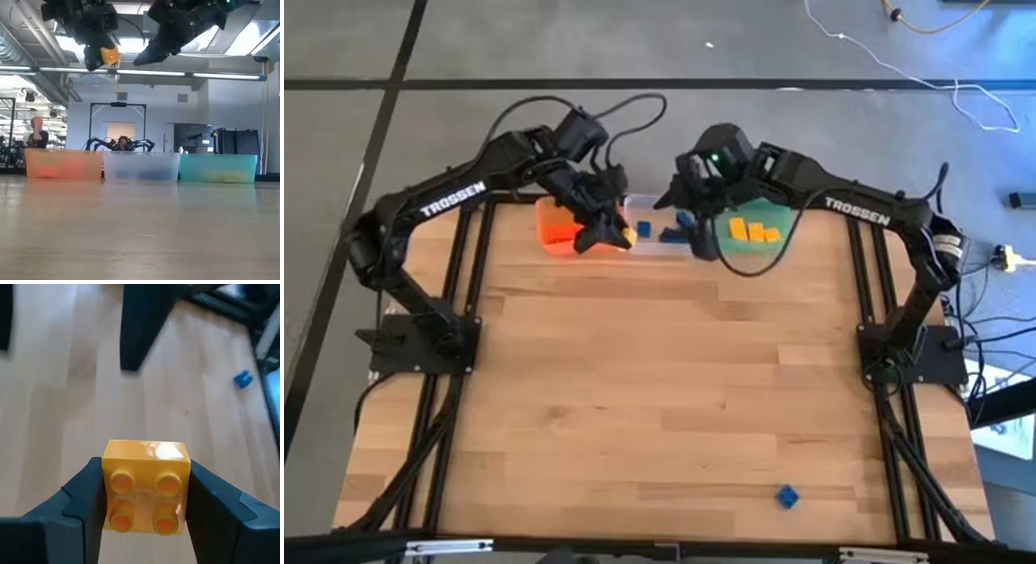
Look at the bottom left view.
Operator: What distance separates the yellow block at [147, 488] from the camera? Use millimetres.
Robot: 99
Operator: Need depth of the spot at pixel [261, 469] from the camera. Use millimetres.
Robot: 546
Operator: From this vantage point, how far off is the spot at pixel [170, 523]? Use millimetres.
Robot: 101
